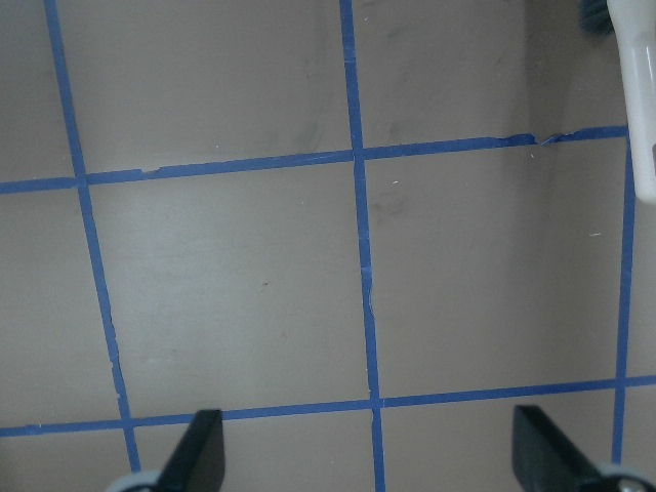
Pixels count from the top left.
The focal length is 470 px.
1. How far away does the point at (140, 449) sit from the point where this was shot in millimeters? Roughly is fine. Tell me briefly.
The camera is 476 mm from the point at (140, 449).
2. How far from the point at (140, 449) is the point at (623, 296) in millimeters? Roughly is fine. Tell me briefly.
Looks like 492 mm.
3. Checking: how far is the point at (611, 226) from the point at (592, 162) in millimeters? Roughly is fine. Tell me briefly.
Somewhere around 61 mm.
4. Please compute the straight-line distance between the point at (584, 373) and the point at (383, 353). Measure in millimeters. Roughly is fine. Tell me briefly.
My estimate is 196 mm.
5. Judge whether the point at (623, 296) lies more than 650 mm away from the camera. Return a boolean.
false
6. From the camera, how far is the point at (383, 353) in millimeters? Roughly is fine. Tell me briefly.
Roughly 453 mm.
